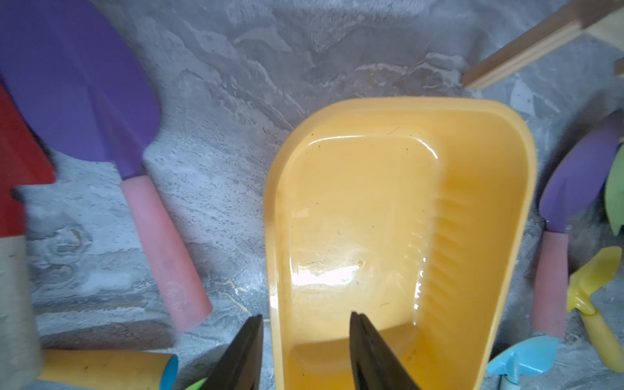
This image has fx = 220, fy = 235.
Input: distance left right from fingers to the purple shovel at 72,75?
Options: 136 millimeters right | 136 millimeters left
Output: 136 millimeters left
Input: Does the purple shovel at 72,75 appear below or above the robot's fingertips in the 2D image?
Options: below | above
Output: above
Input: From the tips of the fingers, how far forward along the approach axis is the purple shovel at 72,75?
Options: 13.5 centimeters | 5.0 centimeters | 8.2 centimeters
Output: 8.2 centimeters
